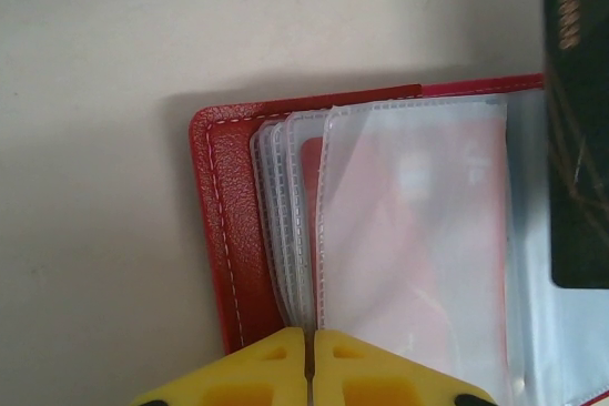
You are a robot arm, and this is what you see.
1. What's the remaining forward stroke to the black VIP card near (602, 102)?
~0.6 in
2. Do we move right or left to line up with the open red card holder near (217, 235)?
Left
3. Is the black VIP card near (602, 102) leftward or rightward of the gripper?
Right
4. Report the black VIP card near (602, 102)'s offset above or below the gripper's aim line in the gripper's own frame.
Up by 2.0 in
